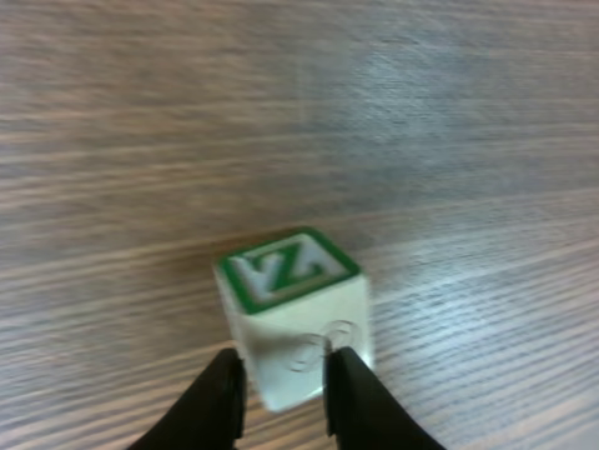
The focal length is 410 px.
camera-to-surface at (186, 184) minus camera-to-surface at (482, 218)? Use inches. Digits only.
-1.8
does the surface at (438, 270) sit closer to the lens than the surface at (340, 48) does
no
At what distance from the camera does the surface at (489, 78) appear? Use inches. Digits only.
4.8
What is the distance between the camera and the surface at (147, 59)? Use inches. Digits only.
3.3
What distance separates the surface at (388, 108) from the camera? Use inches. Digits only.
4.4
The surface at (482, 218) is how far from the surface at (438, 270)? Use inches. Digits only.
0.9
